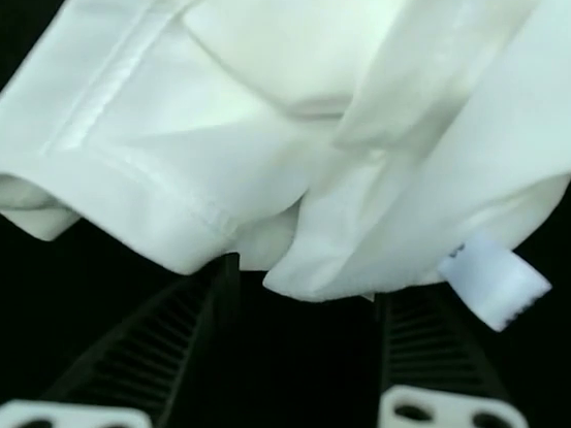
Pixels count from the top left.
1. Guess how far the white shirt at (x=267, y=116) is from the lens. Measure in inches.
Somewhere near 4.3 in.
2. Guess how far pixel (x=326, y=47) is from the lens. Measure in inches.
Somewhere near 4.1 in.
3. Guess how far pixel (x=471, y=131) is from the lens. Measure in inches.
Somewhere near 3.9 in.
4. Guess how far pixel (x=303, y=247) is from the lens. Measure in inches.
Somewhere near 4.6 in.
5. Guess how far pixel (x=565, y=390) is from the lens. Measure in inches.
Somewhere near 6.5 in.
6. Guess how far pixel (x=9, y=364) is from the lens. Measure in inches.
Somewhere near 6.3 in.
